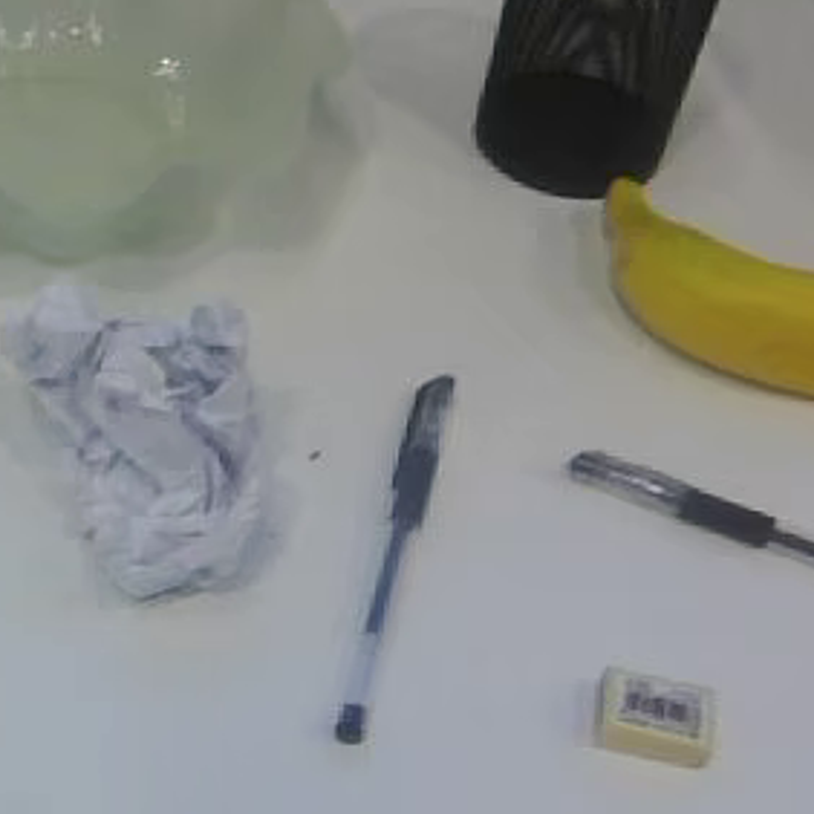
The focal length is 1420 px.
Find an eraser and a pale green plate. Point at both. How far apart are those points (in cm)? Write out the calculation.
Eraser: pixel (650, 717), depth ≈ 40.6 cm
Pale green plate: pixel (36, 82), depth ≈ 58.5 cm
Offset in the image plane ≈ 31.8 cm
Depth offset = 58.5 - 40.6 = 17.9 cm
Total distance = sqrt(offset in the image plane^2 + depth offset^2) = sqrt(31.8^2 + 17.9^2) = 36.5 cm
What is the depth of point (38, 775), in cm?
38.7
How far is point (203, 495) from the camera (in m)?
0.424
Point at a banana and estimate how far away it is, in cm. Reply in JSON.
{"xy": [798, 333], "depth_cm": 49.1}
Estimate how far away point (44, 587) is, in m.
0.428
